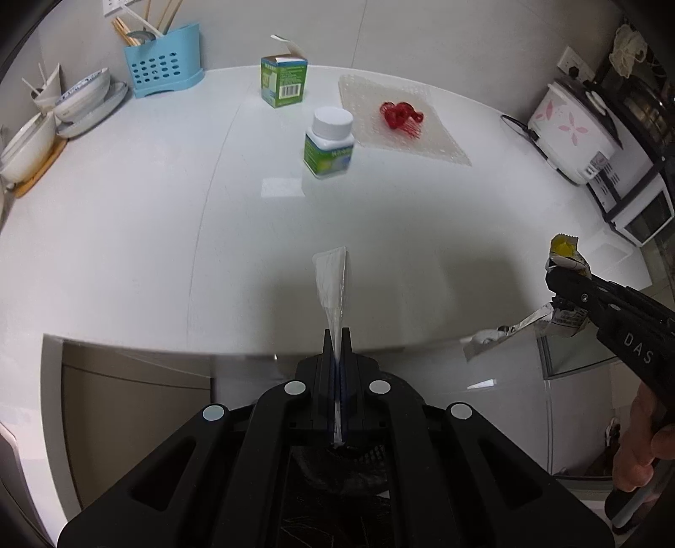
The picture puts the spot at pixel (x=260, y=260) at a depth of twenty-one centimetres.
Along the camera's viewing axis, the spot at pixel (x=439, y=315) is twenty-one centimetres out.
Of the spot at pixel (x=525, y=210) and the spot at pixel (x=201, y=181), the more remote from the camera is the spot at pixel (x=525, y=210).
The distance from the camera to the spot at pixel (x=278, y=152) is twenty-seven centimetres.
